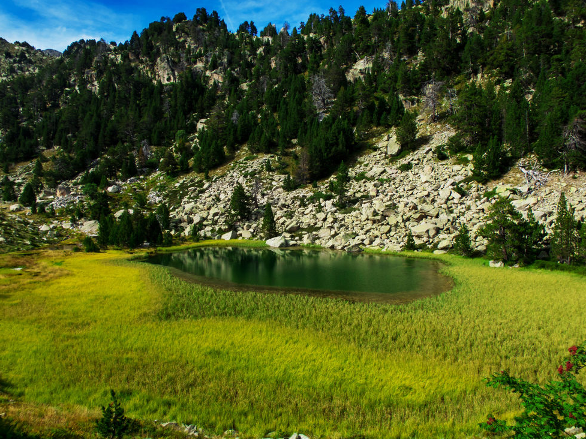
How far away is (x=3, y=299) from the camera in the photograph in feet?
72.5

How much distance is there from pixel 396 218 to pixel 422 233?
23.2 ft

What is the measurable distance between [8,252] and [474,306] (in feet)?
244

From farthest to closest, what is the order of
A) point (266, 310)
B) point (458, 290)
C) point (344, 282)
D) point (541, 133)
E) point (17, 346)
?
point (541, 133)
point (344, 282)
point (458, 290)
point (266, 310)
point (17, 346)

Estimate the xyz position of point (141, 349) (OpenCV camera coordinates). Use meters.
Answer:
(-7.47, 6.44, 13.45)

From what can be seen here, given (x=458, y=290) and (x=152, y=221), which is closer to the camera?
(x=458, y=290)

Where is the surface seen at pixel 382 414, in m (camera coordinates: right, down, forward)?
(3.04, 6.57, 9.01)

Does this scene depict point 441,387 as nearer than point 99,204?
Yes

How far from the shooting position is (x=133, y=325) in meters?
16.9

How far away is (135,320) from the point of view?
709 inches

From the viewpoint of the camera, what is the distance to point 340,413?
29.7 ft

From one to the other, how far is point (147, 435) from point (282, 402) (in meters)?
4.28

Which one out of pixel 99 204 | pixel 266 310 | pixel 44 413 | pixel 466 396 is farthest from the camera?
pixel 99 204

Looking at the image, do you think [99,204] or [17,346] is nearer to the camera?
[17,346]

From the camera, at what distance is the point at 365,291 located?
2732 cm

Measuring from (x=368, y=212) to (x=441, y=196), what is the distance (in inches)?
620

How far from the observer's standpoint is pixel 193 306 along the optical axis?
69.7 ft

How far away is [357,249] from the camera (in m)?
55.1

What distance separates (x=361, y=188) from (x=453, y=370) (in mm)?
63907

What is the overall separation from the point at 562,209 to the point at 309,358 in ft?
130

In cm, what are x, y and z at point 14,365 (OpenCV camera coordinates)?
(-1182, 621, 1158)

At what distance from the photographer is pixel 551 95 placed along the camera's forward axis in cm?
5722

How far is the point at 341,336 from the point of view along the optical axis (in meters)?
15.7
